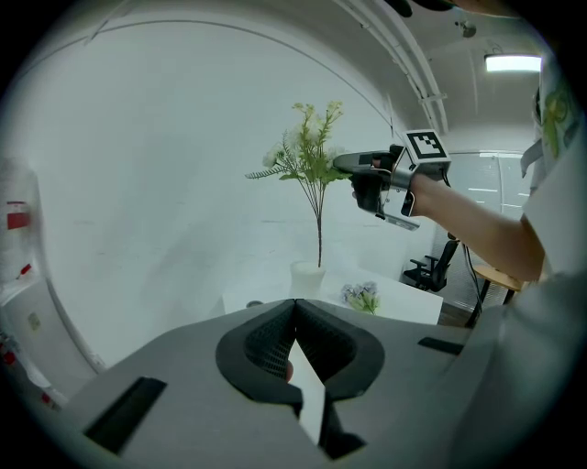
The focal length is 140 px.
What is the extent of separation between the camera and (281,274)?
0.69m

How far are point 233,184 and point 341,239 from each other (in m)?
0.70

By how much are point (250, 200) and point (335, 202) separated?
19.56 inches

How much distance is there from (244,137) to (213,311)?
78.2cm

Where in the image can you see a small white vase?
[308, 278]

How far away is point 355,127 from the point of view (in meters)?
0.88

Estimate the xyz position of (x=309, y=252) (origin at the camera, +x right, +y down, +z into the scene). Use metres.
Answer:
(0.090, 0.101, 0.757)

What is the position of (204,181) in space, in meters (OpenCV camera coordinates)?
(-0.341, -0.201, 0.459)

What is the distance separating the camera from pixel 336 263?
0.88 meters

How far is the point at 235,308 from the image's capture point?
48.8 centimetres

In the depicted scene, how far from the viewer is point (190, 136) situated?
39.6cm

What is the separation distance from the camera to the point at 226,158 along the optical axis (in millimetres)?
484

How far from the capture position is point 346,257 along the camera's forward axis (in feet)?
3.05

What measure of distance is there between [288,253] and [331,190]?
439 mm

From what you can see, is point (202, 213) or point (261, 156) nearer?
point (202, 213)

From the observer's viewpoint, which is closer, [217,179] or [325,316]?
[325,316]

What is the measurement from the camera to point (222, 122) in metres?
0.44

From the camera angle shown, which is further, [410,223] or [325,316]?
[410,223]

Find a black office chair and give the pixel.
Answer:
(442, 267)
